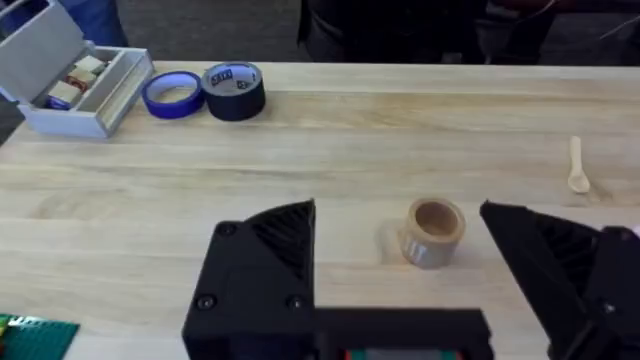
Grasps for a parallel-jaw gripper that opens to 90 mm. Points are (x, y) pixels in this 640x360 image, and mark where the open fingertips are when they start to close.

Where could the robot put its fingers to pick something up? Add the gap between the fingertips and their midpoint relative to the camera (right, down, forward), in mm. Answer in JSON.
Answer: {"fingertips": [[395, 220], [466, 250]], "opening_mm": 80, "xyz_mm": [124, 56, 399]}

